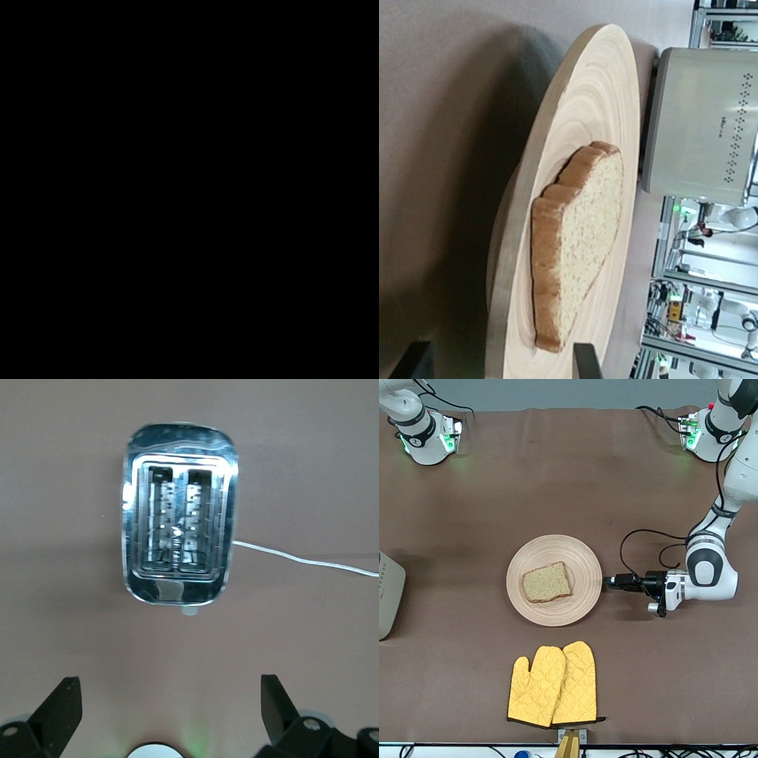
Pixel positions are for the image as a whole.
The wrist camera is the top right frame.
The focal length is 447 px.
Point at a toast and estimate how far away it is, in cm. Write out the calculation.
Location: (578, 241)
Edge pixels: (553, 351), (585, 145)
Size in pixels = √((585 - 553)² + (351 - 145)²) = 208 px
Real size ≈ 14.4 cm
Depth = focal length · real size / size in pixels = 447 · 14.4 / 208 = 30.9 cm
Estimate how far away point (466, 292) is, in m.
0.234
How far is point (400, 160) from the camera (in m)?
0.165
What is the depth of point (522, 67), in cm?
25.2
